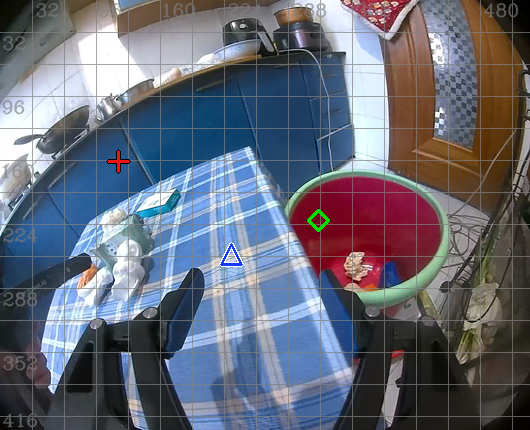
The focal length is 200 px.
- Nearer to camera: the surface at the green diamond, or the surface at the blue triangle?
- The surface at the blue triangle.
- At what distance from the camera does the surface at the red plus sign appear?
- 549 mm.
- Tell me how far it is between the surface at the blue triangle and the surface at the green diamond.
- 200 mm.
